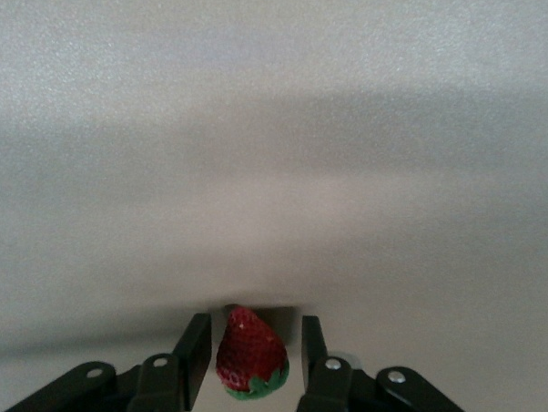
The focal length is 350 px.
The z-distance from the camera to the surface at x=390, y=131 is 0.140 m.
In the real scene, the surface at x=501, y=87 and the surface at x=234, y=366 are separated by 0.151 m, point to point.
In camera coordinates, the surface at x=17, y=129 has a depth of 0.131 m.
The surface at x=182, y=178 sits 0.140 m from the camera.
